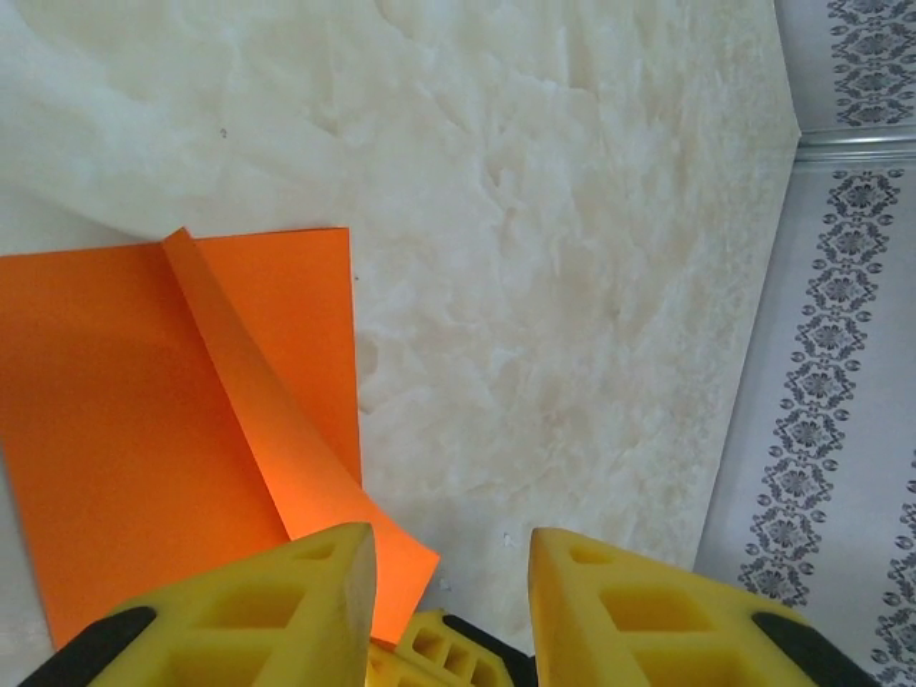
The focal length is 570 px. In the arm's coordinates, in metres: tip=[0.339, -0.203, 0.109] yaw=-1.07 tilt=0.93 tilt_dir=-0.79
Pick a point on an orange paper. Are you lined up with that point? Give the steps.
Orange paper: pixel (179, 435)
Where the gripper would land if lowered vertically: (176, 425)
Offset right in the image ≈ 0.001 m
Offset up in the image ≈ -0.003 m
Image right, in the arm's axes = (cos(yaw), sin(yaw)) = (cos(-1.07), sin(-1.07)) = (0.480, -0.877)
Image up, in the arm's axes = (-sin(yaw), cos(yaw)) = (0.877, 0.480)
Move = offset right · image right + offset up · image up = 0.001 · (0.480, -0.877) + (-0.003) · (0.877, 0.480) = (-0.002, -0.002) m
New position = tip + move = (0.339, -0.203) + (-0.002, -0.002) = (0.337, -0.205) m
Distance to move = √((-0.002)² + (-0.002)²) = 0.003 m
Lined up (within 0.02 m)? 0.003 < 0.02, so yes
